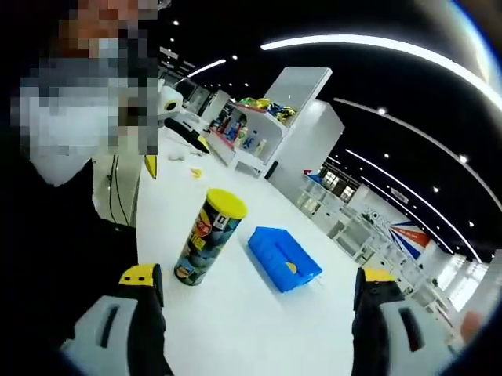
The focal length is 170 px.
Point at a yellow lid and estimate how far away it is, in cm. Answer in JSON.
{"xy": [222, 200], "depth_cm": 25.1}
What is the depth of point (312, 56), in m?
2.115
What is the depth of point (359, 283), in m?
0.077
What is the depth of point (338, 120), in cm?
330.0
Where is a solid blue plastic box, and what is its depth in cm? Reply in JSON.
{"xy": [274, 254], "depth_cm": 45.2}
